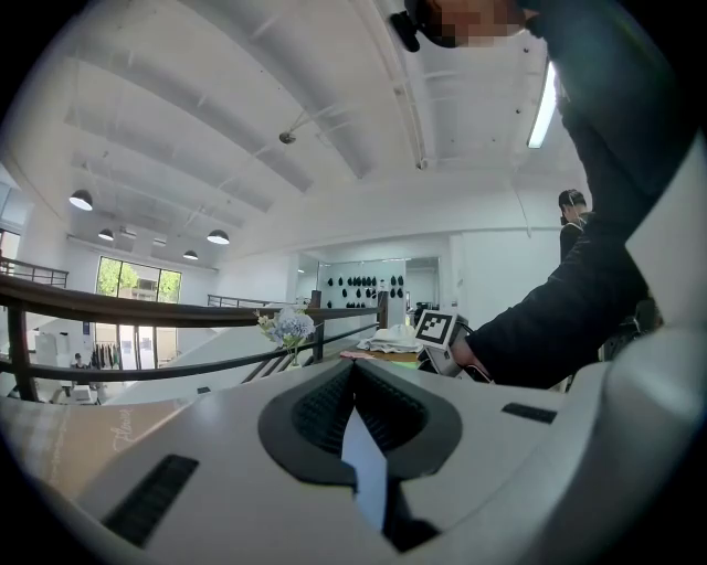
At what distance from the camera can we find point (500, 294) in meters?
1.887

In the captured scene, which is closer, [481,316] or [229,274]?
[481,316]

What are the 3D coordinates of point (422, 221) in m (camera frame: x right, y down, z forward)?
(1.115, -0.925, 2.464)

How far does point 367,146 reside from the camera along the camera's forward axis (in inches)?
95.11

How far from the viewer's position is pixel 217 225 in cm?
447.2

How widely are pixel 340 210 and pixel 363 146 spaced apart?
1.276 m

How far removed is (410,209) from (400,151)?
3.483 ft

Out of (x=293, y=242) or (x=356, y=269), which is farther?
(x=356, y=269)

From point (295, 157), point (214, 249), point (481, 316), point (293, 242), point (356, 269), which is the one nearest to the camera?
point (481, 316)

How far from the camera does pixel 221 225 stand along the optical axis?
4510 millimetres

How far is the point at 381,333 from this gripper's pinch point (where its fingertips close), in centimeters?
117.5

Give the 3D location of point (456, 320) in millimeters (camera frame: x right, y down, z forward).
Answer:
(167, 67, 238)

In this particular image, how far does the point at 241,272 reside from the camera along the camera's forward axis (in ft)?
15.599

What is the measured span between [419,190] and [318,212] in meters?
2.092

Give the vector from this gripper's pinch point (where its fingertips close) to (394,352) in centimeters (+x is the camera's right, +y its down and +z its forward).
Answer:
(29.0, 46.4, 98.7)

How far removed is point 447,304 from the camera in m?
3.235

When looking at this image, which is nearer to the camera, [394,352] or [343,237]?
[394,352]

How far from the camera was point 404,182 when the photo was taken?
2693mm

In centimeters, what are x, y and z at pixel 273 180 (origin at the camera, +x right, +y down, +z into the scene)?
(-182.1, -228.7, 331.7)

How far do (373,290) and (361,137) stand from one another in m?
3.683

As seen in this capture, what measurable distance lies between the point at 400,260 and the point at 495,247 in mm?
2662

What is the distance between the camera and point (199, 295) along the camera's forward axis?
509.8 cm

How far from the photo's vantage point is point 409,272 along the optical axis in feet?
23.308

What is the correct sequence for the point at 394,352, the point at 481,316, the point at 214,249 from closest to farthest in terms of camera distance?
the point at 394,352 < the point at 481,316 < the point at 214,249

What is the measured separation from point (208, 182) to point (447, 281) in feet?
20.278

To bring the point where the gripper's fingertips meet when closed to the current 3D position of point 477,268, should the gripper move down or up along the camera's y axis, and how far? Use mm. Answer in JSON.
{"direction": "up", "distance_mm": 205}

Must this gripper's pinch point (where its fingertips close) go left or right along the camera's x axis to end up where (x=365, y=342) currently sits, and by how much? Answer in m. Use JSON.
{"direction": "right", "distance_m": 0.085}
